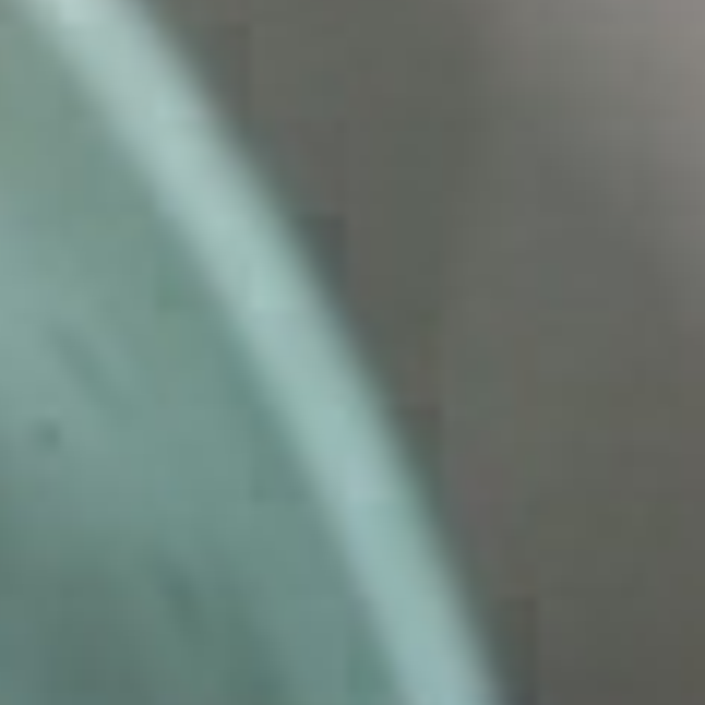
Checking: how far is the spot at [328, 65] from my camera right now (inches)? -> 4.0 in
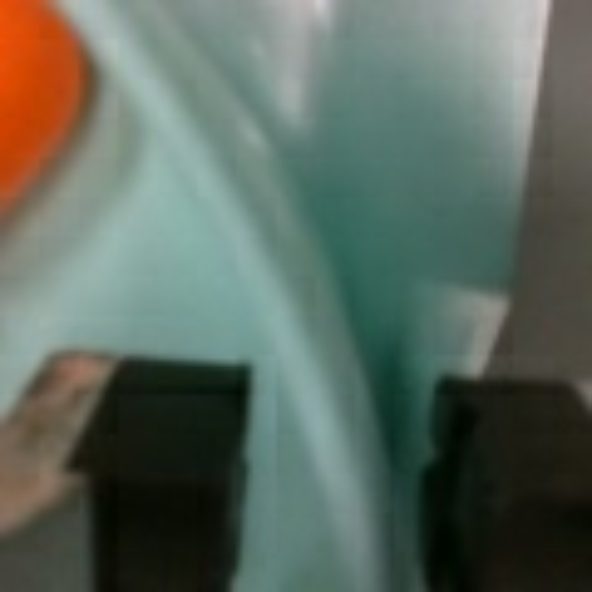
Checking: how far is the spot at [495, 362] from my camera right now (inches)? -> 6.4 in
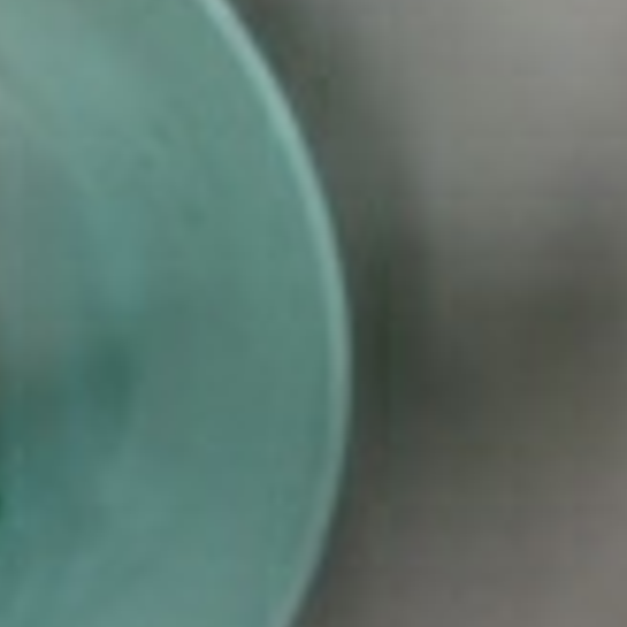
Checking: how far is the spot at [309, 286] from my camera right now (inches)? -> 4.9 in
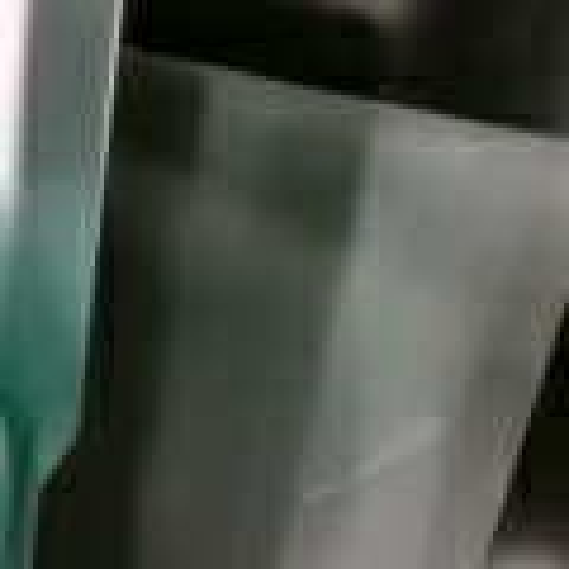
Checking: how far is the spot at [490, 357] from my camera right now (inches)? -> 7.1 in
